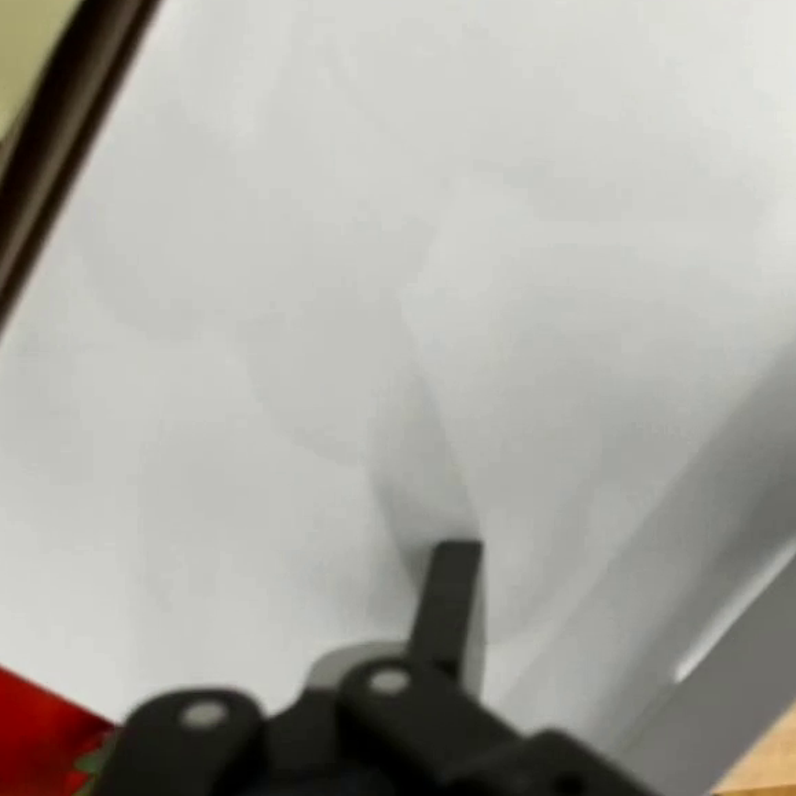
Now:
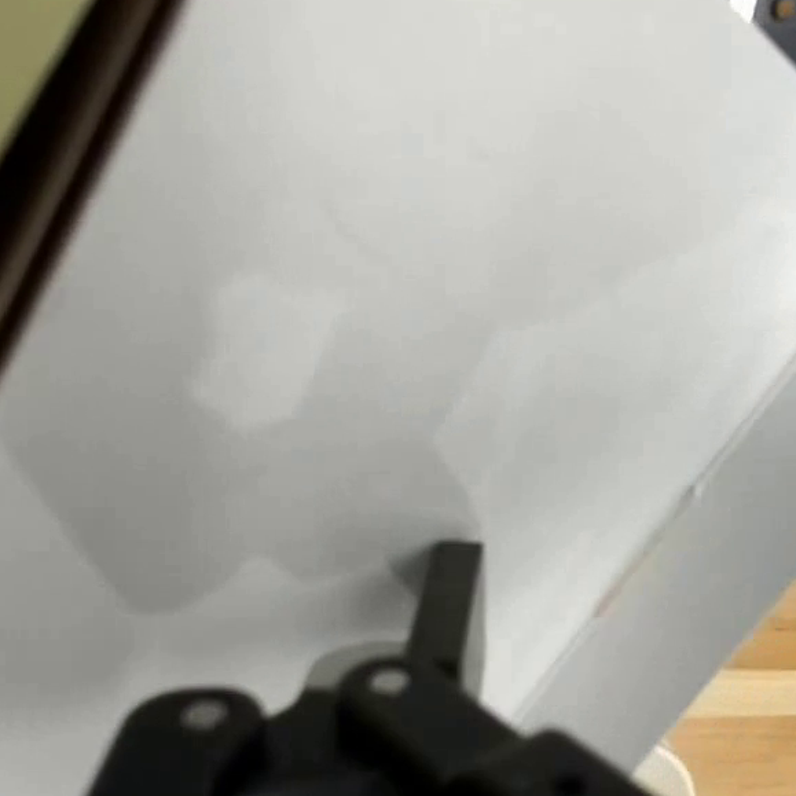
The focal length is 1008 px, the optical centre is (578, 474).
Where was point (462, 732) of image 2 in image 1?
on the gripper
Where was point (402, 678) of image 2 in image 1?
on the gripper
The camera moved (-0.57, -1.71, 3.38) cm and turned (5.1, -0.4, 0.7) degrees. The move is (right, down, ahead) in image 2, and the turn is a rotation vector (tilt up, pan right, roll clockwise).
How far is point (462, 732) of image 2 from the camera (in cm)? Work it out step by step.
In image 1: it moves with the camera, so can't triangulate
Estimated depth ~ 10.3 cm
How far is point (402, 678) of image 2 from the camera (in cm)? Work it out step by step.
In image 1: it moves with the camera, so can't triangulate
Estimated depth ~ 11.3 cm
